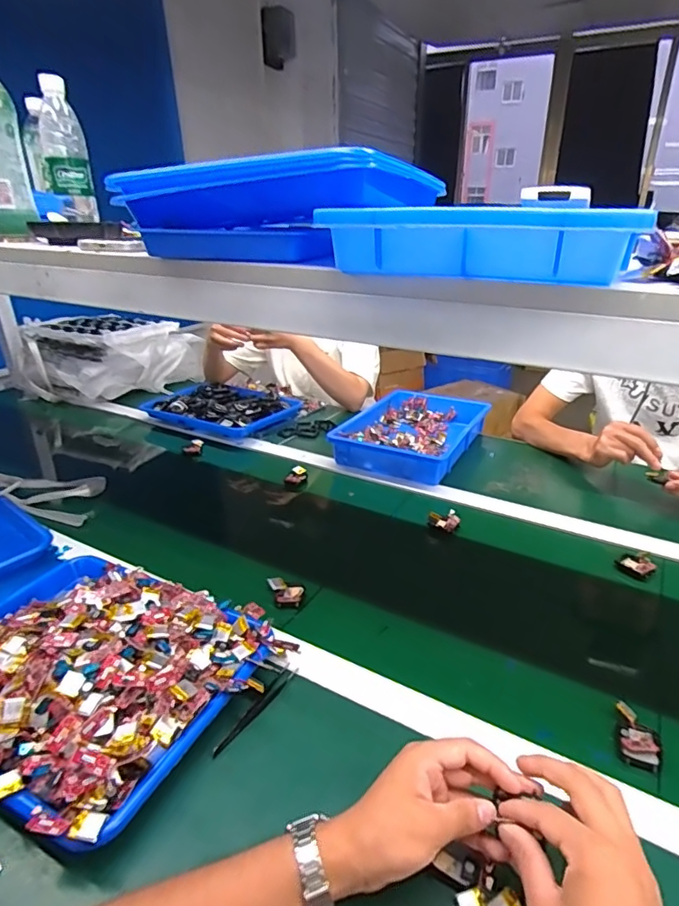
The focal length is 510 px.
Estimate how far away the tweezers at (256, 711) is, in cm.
52.1
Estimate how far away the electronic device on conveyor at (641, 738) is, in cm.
48.9
